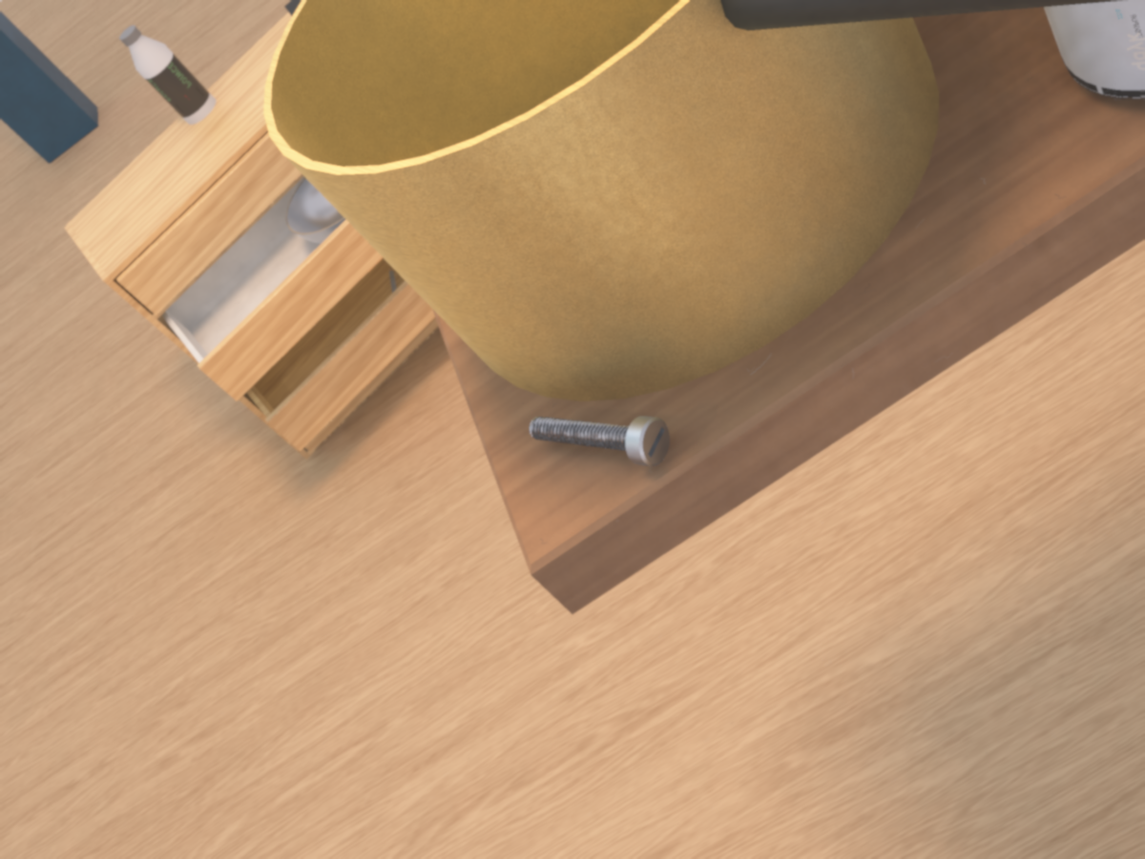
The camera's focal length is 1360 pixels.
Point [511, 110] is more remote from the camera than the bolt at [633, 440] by 0.143 meters.
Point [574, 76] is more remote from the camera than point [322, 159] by 0.100 meters.
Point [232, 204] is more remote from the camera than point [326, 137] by 1.467 meters.
